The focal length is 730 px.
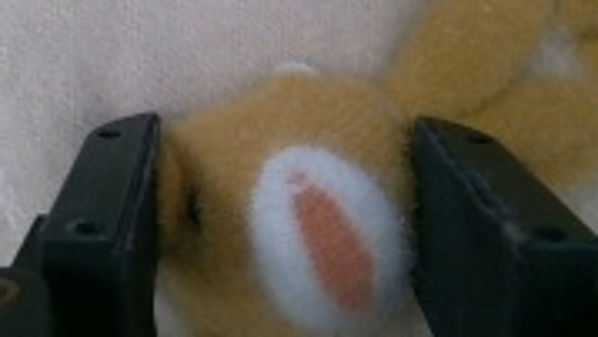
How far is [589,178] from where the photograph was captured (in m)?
0.105

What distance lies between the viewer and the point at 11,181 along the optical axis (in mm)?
95

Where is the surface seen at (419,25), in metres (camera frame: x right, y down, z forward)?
(0.016, -0.020, 0.100)

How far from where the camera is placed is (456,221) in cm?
7.9

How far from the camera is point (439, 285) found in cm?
8.3

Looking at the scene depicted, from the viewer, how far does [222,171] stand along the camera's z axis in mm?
82

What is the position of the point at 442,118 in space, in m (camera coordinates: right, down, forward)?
(0.018, -0.007, 0.096)

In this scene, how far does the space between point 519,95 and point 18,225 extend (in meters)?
0.069

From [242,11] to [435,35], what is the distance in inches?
1.23

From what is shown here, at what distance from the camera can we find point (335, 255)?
0.079 meters

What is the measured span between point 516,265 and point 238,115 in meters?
0.034

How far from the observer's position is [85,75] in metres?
0.102

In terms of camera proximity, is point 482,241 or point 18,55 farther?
point 18,55

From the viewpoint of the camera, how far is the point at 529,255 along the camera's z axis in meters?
0.068

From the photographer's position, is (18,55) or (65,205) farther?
(18,55)

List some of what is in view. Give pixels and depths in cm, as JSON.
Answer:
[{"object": "cream glove", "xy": [91, 5], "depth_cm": 10.8}]
